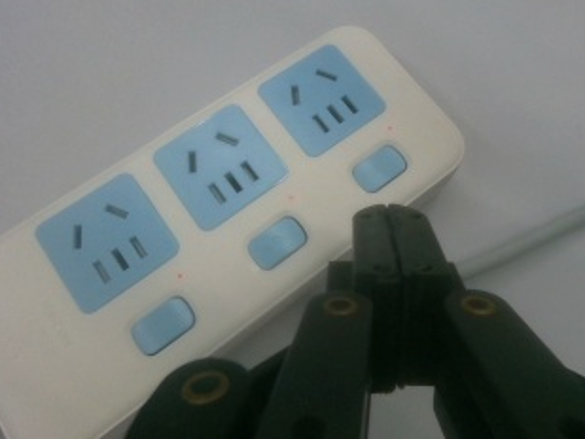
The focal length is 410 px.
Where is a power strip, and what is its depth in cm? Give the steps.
Location: (133, 279)
Edges: (145, 147), (258, 323)
Size in the image = sqrt((258 - 145)**2 + (323 - 147)**2) = 209 px
Physical size ~ 7.0 cm
Depth = focal length * physical size / size in the image = 410 * 7.0 / 209 = 13.7 cm
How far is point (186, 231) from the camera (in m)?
0.131
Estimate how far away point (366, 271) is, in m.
0.078
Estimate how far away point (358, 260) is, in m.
0.081
